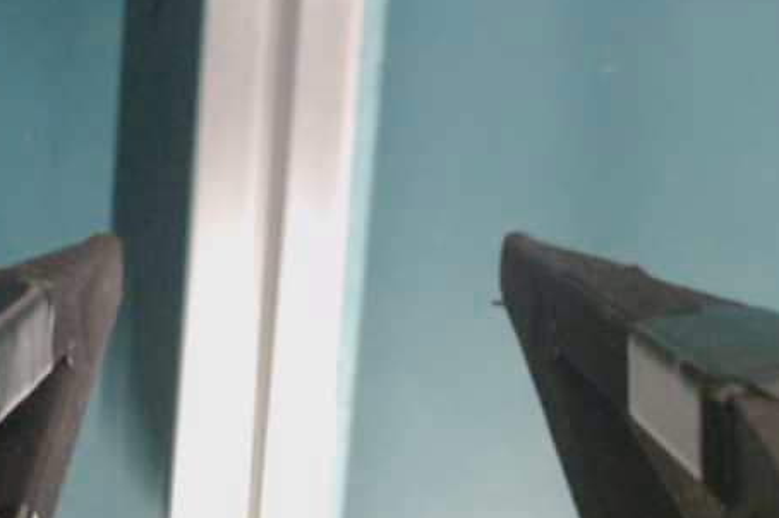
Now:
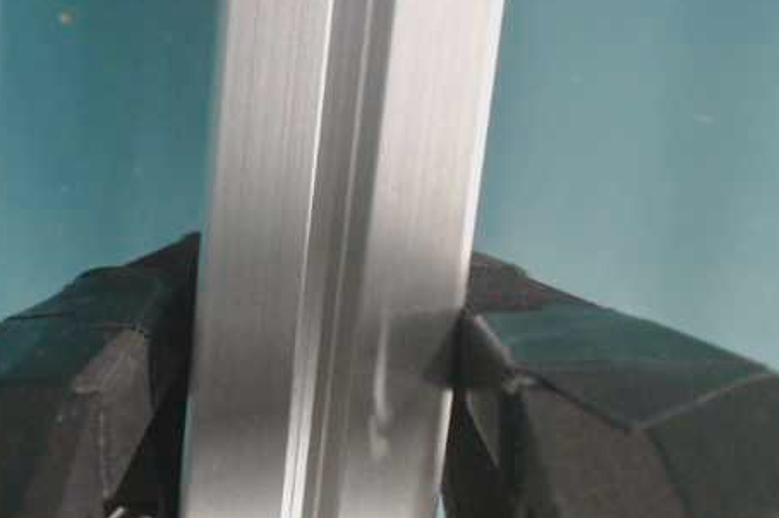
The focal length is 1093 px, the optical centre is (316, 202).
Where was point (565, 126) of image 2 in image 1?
[474, 63]
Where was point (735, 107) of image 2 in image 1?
[650, 36]
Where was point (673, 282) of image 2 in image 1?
[602, 226]
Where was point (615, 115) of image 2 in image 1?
[525, 50]
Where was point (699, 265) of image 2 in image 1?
[627, 206]
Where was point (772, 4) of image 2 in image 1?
out of view
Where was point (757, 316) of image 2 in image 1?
[694, 260]
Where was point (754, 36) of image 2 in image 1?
out of view
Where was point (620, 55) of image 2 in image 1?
out of view
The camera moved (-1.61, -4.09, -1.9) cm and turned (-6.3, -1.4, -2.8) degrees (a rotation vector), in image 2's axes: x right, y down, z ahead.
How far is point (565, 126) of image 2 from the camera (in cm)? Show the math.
Same point in image 1: (474, 63)
Lens distortion: small
Corrected for the turn = (474, 63) rotated by (6.3, 1.4, 2.8) degrees = (515, -53)
Shift in y = -53 - 126 = -179 px
Pixels from centre = -53 - 202 = -255 px
Depth = (focal length × move down - pixels from centre × move ahead) / shift = (1093 × (-4.09) - (-255) × (-1.9)) / (-179) = (-4470.37 - 484.5) / (-179) = -4954.87 / (-179) = 27.7 cm
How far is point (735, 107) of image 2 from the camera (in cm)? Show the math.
Same point in image 1: (650, 36)
Lens distortion: small
Corrected for the turn = (650, 36) rotated by (6.3, 1.4, 2.8) degrees = (698, -73)
Shift in y = -73 - 107 = -180 px
Pixels from centre = -73 - 202 = -275 px
Depth = (focal length × move down - pixels from centre × move ahead) / shift = (1093 × (-4.09) - (-275) × (-1.9)) / (-180) = (-4470.37 - 522.5) / (-180) = -4992.87 / (-180) = 27.7 cm
